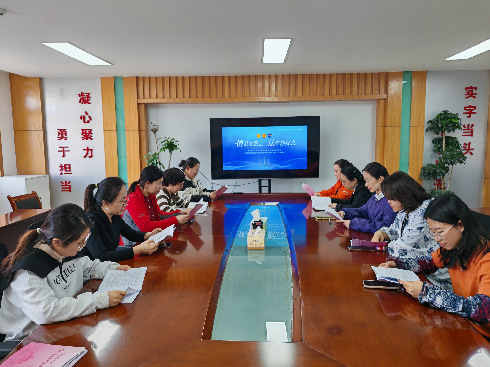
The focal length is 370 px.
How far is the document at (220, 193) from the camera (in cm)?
439.8
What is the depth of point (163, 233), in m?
2.484
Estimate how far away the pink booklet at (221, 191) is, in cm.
439.8
